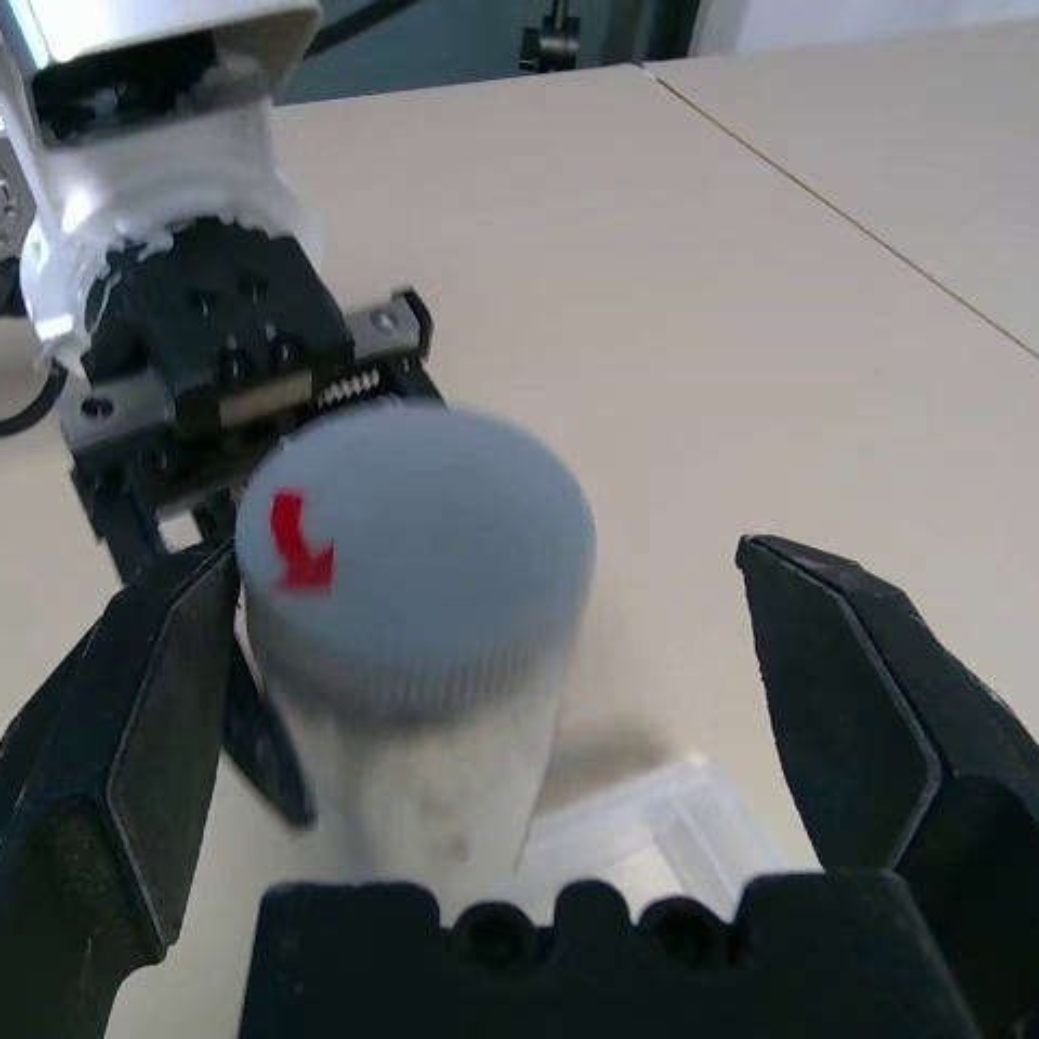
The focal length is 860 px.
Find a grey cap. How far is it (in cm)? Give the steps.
Pixel: (414, 540)
Edges: (239, 559), (592, 559)
Span in pixels = 592 - 239 = 353 px
True span: about 5.0 cm
Depth = focal length * true span / span in pixels = 860 * 5.0 / 353 = 12.2 cm
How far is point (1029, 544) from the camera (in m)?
0.369
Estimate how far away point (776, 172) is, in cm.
61.1
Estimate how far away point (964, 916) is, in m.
0.078
